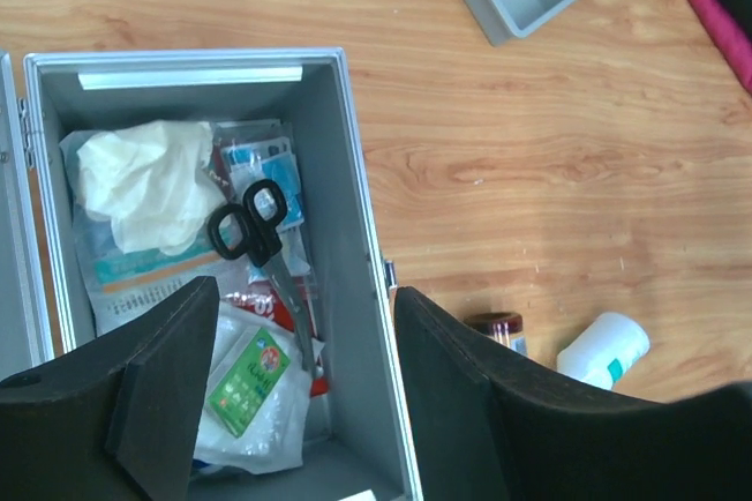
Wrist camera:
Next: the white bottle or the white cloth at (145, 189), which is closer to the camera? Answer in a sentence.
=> The white cloth is nearer.
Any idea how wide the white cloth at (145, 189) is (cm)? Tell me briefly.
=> About 7.4 cm, judging by the image.
